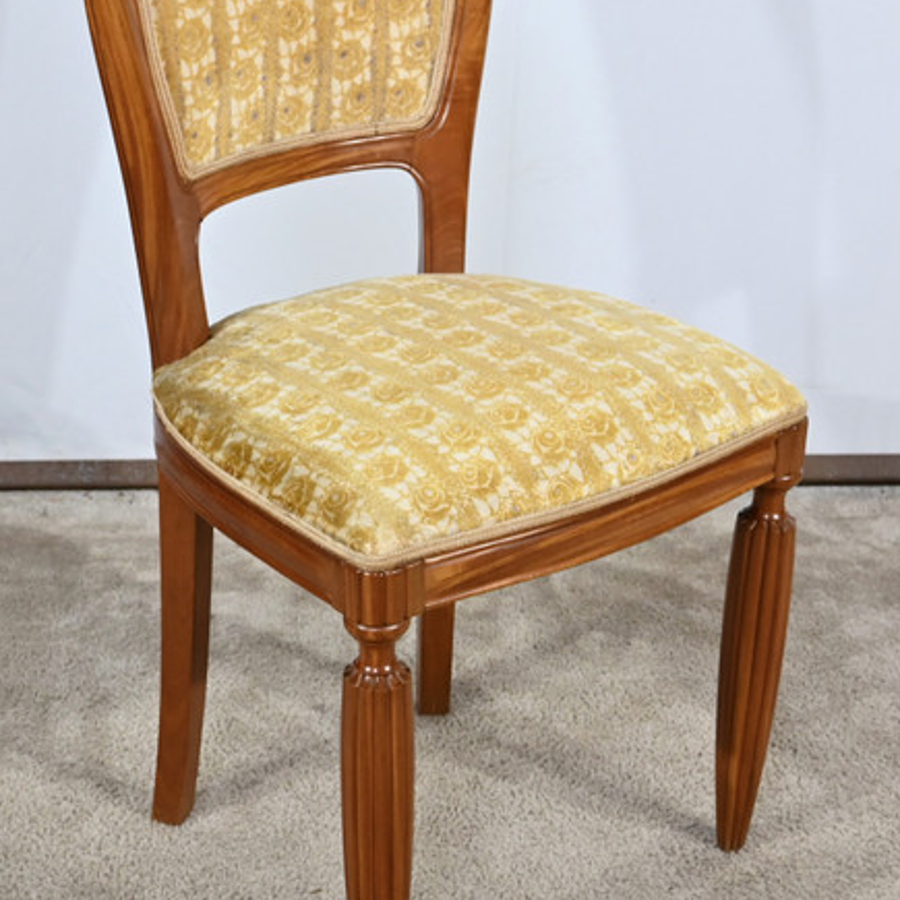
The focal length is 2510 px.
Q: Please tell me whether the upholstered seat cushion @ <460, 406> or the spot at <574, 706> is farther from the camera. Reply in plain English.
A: Of the upholstered seat cushion @ <460, 406> and the spot at <574, 706>, the more distant from the viewpoint is the spot at <574, 706>.
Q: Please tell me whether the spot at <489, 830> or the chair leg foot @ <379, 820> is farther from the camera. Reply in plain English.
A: Of the spot at <489, 830> and the chair leg foot @ <379, 820>, the more distant from the viewpoint is the spot at <489, 830>.
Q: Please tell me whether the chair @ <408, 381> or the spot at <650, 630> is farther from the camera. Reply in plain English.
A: Of the chair @ <408, 381> and the spot at <650, 630>, the more distant from the viewpoint is the spot at <650, 630>.
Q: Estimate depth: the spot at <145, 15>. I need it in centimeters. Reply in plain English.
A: The camera is separated from the spot at <145, 15> by 206.6 cm.
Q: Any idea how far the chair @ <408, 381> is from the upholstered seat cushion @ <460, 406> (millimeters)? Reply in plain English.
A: As the crow flies, the chair @ <408, 381> to the upholstered seat cushion @ <460, 406> is 56 mm.
